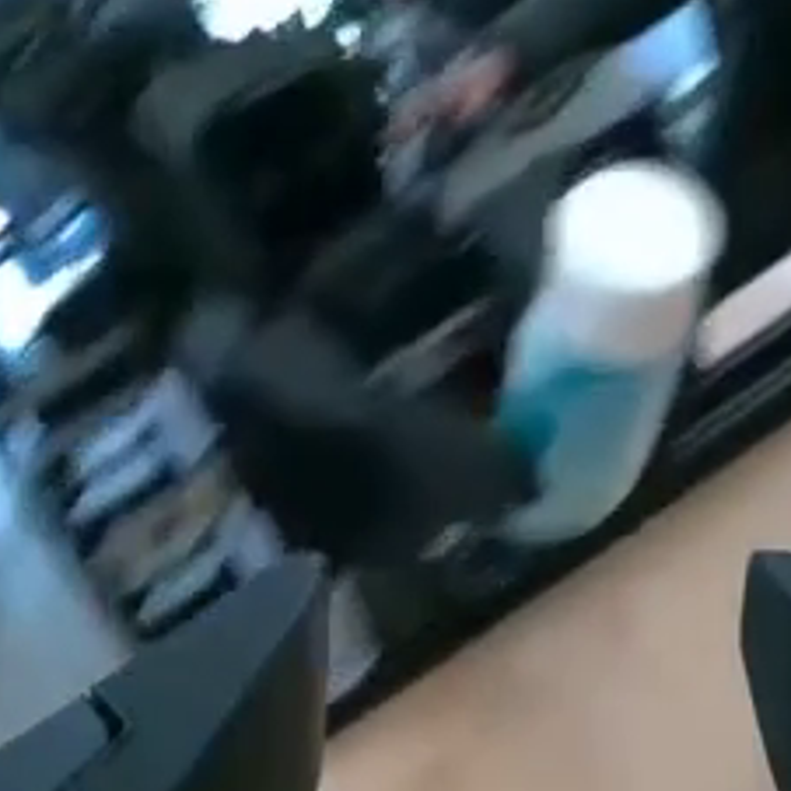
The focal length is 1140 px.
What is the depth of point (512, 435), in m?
0.196
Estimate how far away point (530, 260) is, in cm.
26.2
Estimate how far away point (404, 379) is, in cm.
26.6
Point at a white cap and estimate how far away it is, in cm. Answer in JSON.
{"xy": [638, 211], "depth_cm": 16.1}
